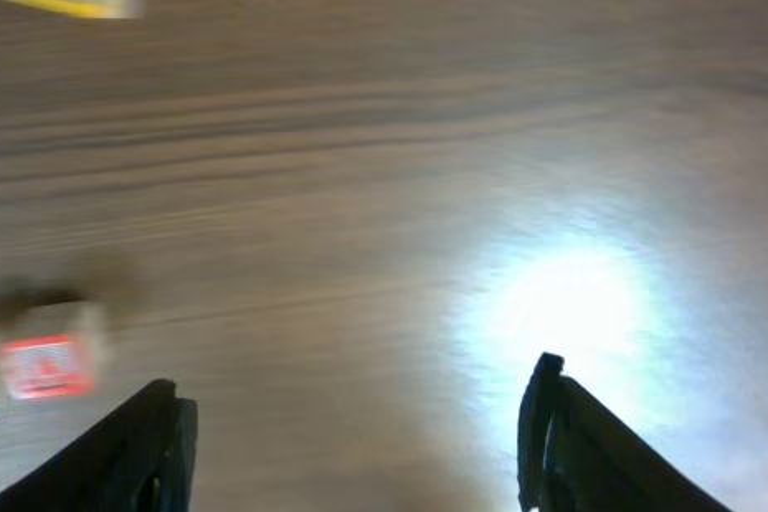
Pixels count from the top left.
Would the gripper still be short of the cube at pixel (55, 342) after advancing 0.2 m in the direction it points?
nope
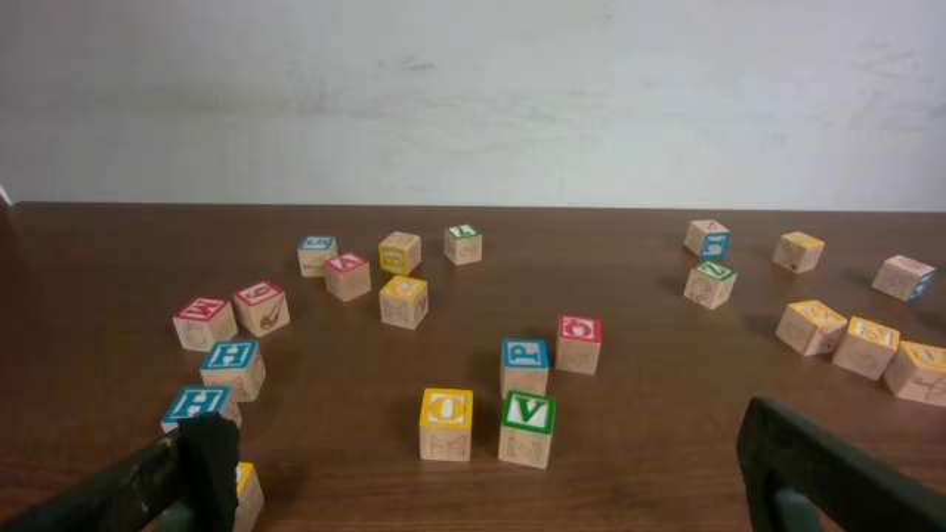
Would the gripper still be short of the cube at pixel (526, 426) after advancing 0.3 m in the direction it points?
nope
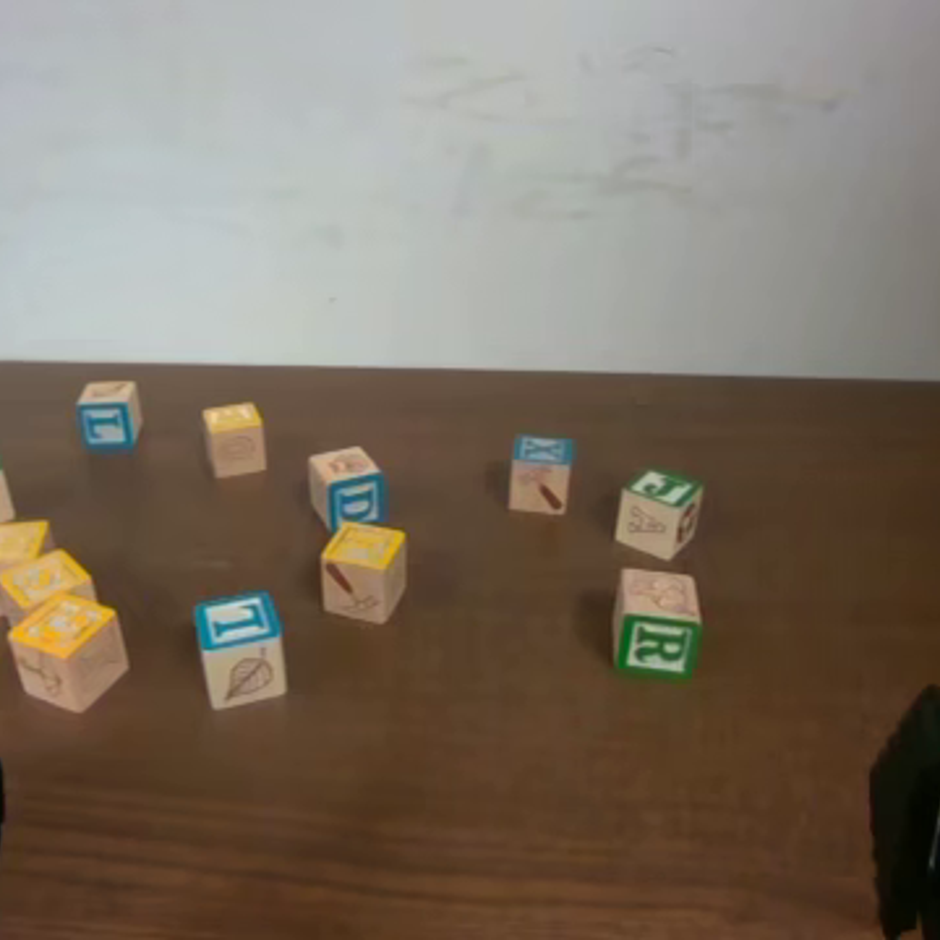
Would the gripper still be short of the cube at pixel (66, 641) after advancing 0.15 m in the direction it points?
yep
